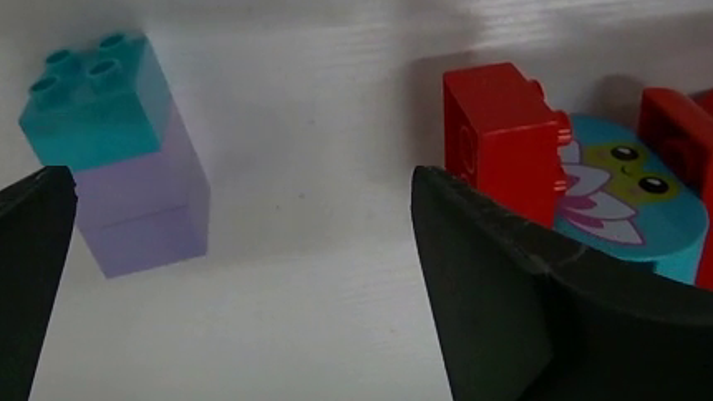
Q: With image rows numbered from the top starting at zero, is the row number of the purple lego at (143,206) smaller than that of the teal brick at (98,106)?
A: no
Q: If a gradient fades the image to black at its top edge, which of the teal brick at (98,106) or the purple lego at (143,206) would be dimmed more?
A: the teal brick
